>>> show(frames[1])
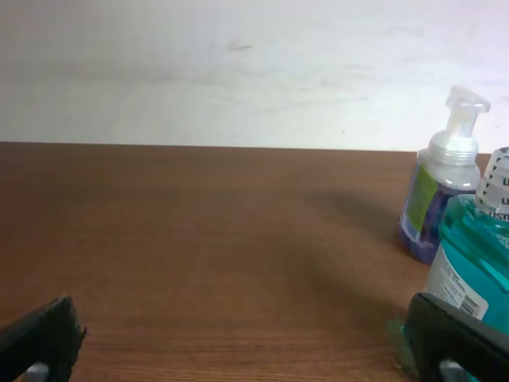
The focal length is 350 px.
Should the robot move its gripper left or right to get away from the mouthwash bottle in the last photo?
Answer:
left
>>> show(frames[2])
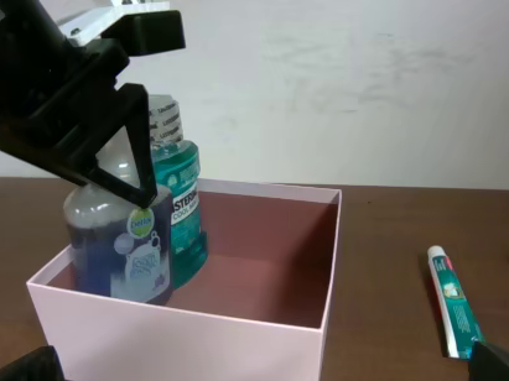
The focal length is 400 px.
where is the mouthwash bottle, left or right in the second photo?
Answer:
left
